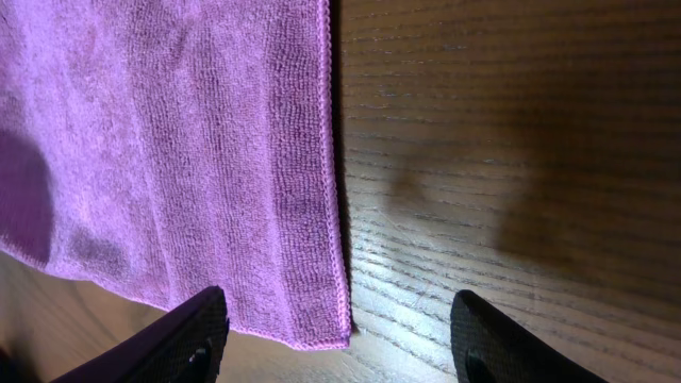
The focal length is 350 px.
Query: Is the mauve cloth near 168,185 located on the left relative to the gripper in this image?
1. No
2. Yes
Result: 2.
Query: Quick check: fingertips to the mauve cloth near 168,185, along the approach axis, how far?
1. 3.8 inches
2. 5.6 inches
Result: 1.
